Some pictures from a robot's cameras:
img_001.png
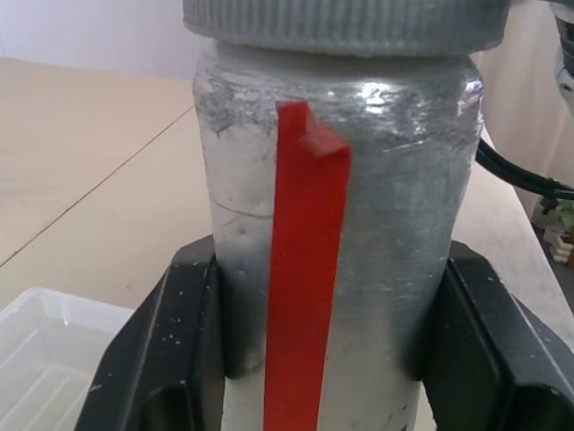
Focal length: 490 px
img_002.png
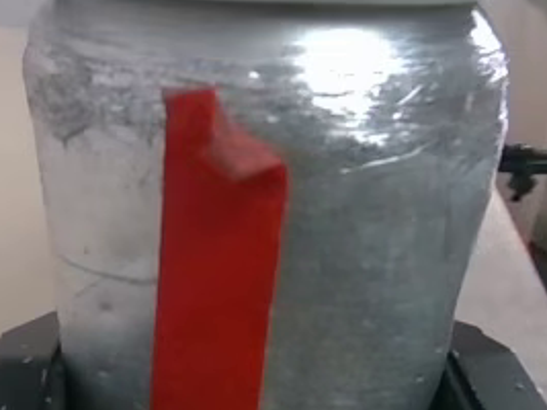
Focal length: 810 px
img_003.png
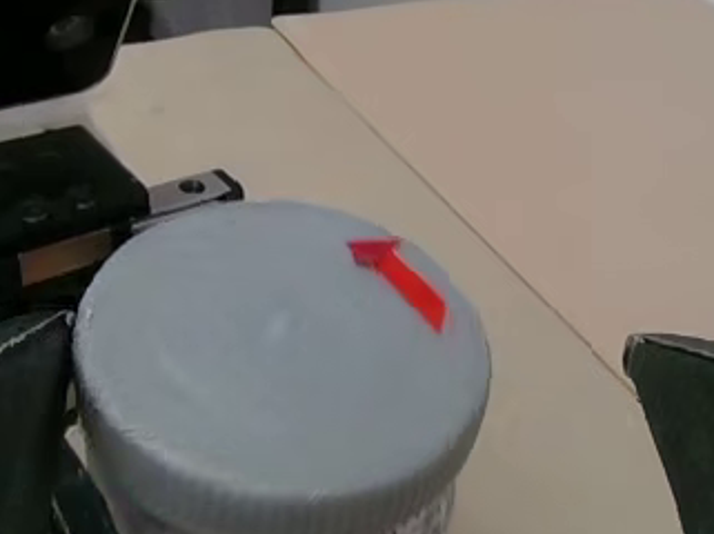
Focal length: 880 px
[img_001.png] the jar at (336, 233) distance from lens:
2.5 inches
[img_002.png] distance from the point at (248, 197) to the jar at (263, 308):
0.3 inches
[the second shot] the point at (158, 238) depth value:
2.6 inches
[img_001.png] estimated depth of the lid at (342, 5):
2.2 inches
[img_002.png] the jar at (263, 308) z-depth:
2.4 inches
